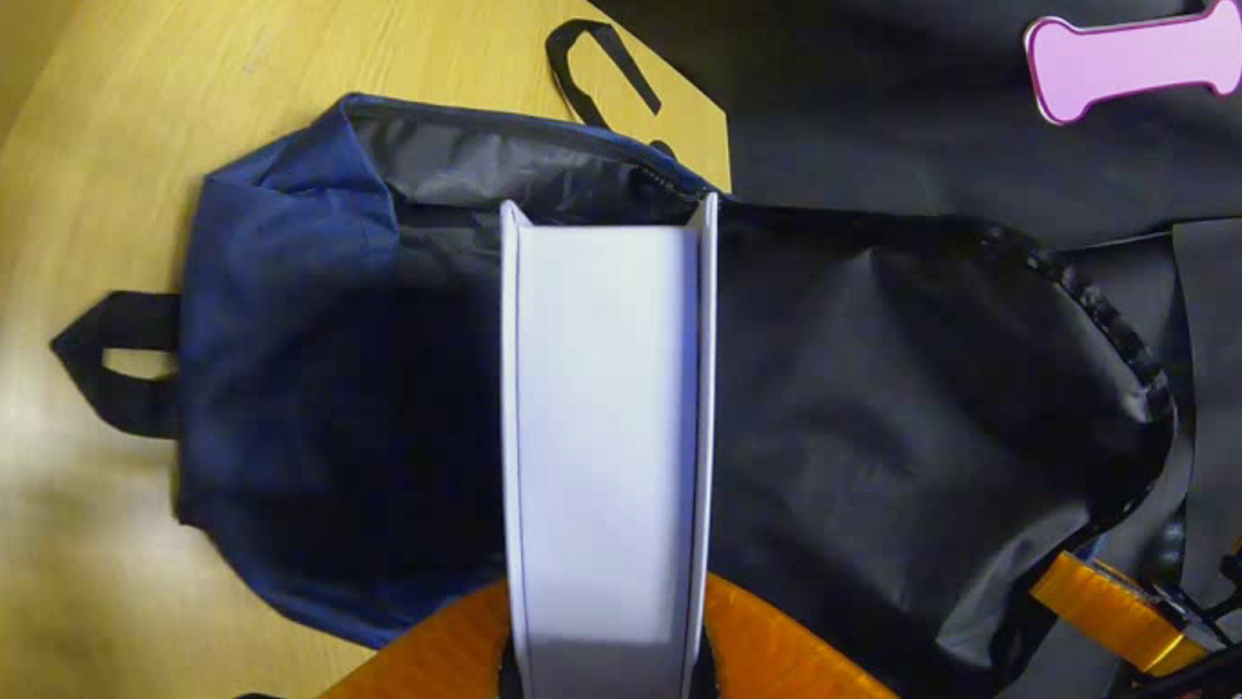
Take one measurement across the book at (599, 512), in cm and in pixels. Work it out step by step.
Real size ≈ 3.8 cm
Opposite edges: (505, 512), (709, 512)
Apparent size = 709 - 505 = 204 px
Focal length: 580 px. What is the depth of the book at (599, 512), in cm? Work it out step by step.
Distance = focal length × real size / apparent size = 580 × 3.8 / 204 = 10.8 cm
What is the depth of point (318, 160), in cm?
22.3
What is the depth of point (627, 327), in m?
0.10
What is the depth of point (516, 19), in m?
0.37
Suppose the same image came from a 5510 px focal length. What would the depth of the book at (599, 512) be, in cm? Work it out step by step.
Distance = focal length × real size / apparent size = 5510 × 3.8 / 204 = 102.6 cm
